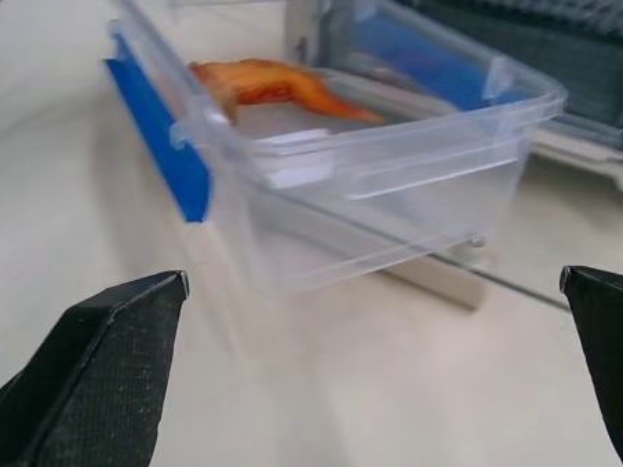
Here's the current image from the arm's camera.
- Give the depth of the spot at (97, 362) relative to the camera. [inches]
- 2.7 inches
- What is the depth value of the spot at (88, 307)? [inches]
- 3.0 inches
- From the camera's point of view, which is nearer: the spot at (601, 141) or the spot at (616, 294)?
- The spot at (616, 294)
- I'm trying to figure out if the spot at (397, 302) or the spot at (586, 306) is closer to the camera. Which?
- The spot at (586, 306)
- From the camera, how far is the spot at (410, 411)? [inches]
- 8.1 inches
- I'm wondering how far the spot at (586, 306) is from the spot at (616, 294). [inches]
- 0.4 inches
